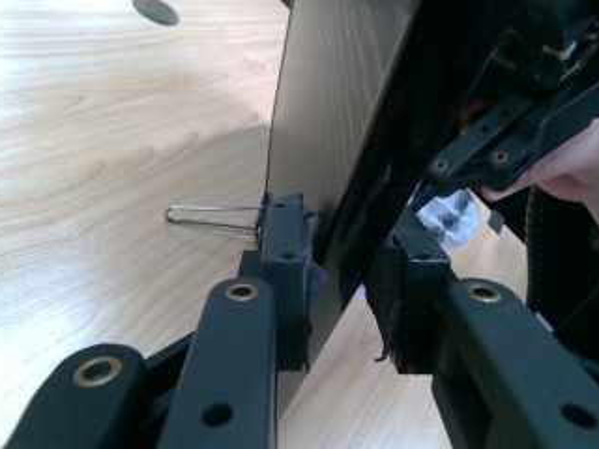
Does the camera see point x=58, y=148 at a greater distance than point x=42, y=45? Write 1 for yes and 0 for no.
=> 0
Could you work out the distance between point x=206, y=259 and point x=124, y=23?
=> Approx. 26.6 centimetres
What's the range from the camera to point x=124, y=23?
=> Approx. 39.1 centimetres
